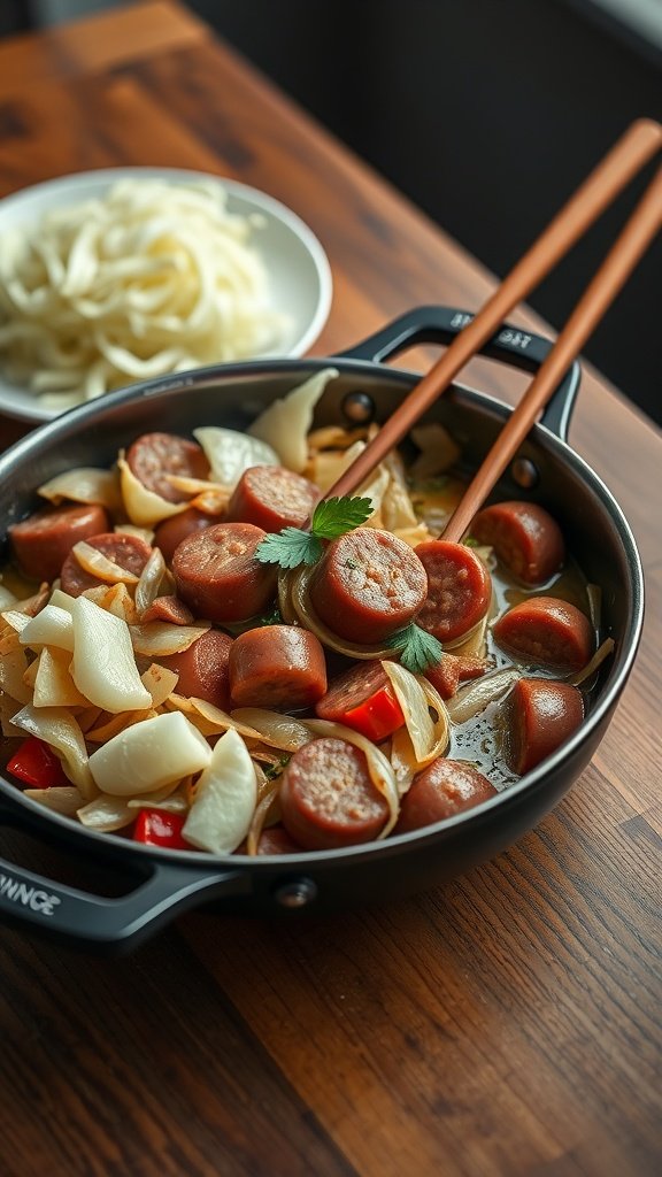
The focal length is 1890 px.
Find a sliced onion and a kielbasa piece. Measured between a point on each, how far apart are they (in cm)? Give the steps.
Sliced onion: at (223, 798), depth ≈ 60.3 cm
Kielbasa piece: at (368, 585), depth ≈ 63.9 cm
Offset in the image plane ≈ 8.2 cm
Depth offset = 63.9 − 60.3 = 3.6 cm
Straight-line distance = √(offset in the image plane² + depth offset²) = √(8.2² + 3.6²) = 9.0 cm
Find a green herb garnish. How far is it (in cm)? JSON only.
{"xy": [320, 530], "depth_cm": 65.6}
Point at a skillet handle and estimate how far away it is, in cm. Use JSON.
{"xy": [497, 348], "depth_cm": 74.5}
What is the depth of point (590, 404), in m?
0.826
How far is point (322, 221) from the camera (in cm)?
96.8
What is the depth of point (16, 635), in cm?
65.7
